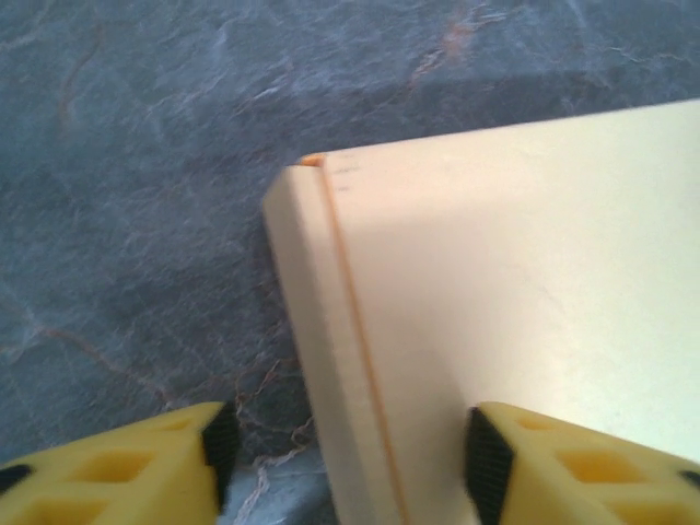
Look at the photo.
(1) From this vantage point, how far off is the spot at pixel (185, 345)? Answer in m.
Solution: Depth: 0.112 metres.
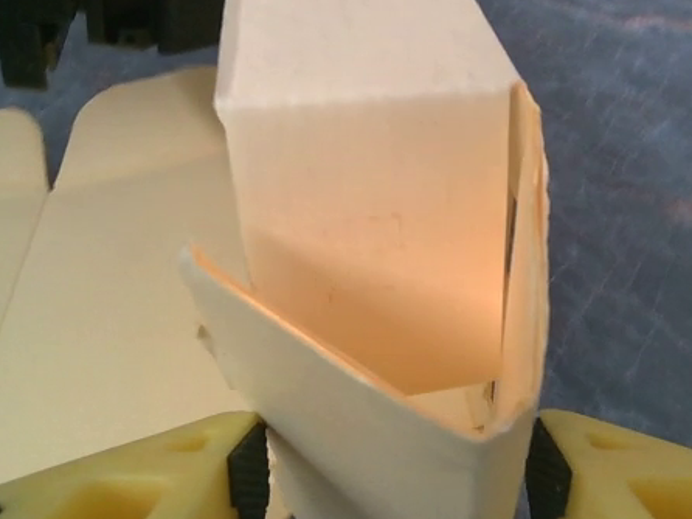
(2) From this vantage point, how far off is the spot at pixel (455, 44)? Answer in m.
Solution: Depth: 0.078 metres.
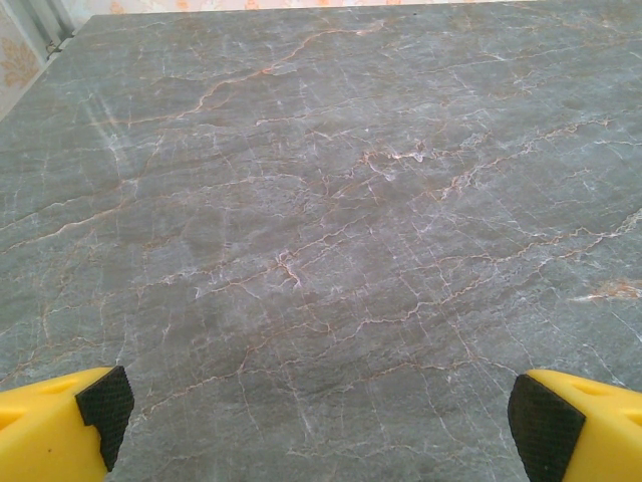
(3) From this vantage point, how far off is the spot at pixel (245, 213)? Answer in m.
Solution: Depth: 0.221 metres.
